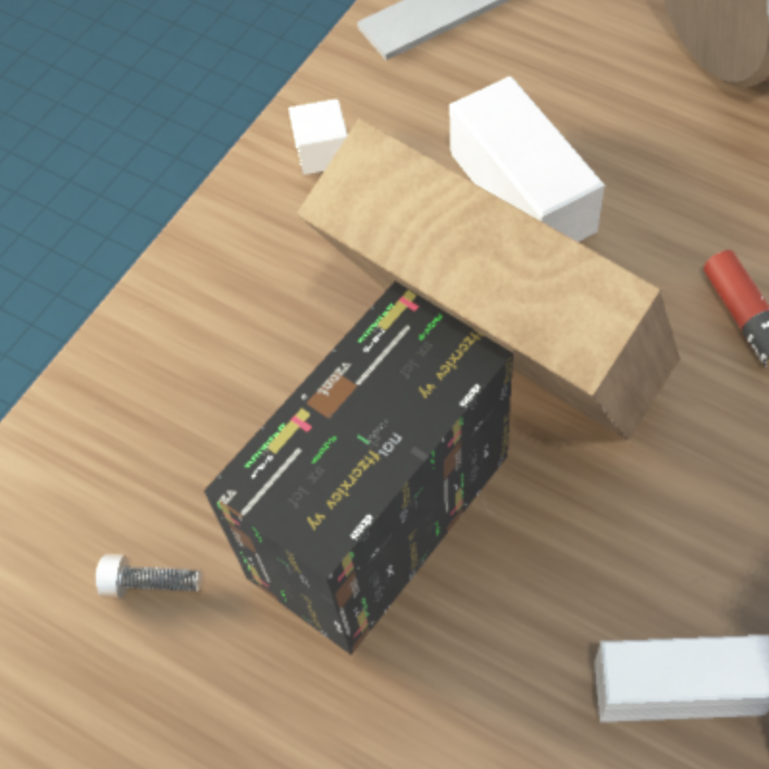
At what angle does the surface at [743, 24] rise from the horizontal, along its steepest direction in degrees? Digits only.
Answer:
90
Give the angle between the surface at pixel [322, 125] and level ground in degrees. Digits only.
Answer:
0
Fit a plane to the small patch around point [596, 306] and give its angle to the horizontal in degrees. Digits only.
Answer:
23
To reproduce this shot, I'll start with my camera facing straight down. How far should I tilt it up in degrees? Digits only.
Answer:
30
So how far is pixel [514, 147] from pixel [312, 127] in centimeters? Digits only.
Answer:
8.8
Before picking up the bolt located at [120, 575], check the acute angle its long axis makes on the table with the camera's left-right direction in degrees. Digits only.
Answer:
5
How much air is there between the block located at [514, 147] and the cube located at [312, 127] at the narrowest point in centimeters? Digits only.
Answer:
4.4
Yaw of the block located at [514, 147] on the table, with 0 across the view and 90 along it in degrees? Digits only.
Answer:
60
